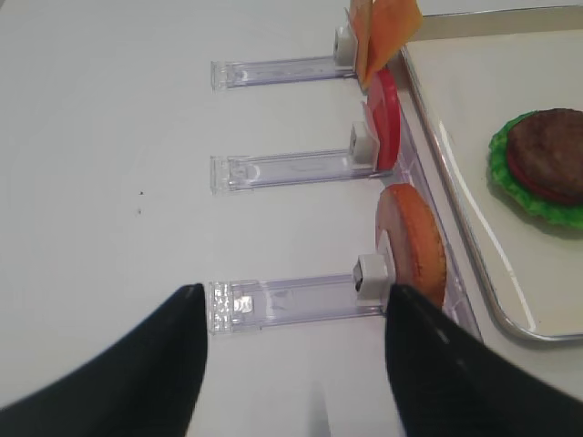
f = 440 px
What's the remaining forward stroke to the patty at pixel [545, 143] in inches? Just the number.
9.6

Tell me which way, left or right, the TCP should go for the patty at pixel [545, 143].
right

